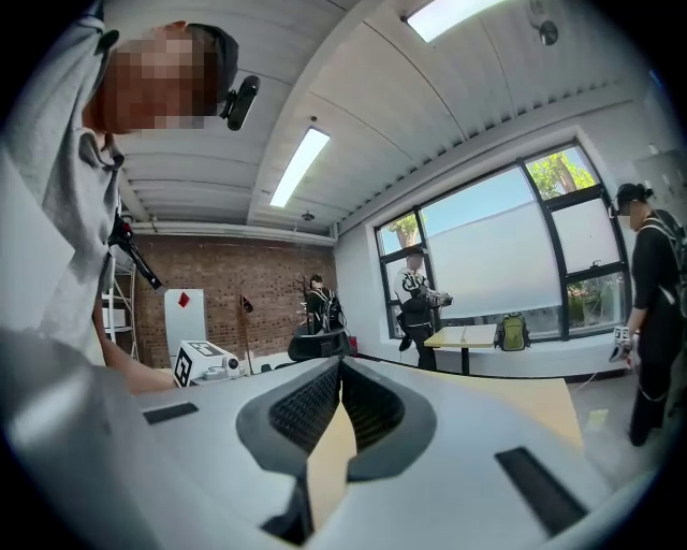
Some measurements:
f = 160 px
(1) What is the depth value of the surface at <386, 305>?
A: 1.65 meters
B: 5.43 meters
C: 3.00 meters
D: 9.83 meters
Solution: C
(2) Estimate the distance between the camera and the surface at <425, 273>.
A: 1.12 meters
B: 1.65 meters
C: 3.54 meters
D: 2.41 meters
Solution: D
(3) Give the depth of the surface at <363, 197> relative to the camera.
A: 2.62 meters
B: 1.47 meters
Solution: A
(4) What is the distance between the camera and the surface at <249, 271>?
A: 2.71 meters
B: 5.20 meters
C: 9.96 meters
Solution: A
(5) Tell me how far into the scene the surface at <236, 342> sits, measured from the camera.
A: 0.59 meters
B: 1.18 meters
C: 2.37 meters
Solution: C
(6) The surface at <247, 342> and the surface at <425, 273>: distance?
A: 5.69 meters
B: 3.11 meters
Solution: B
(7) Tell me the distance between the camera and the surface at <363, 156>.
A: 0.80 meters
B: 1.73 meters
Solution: B
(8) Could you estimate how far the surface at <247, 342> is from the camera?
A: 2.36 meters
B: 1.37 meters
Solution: A
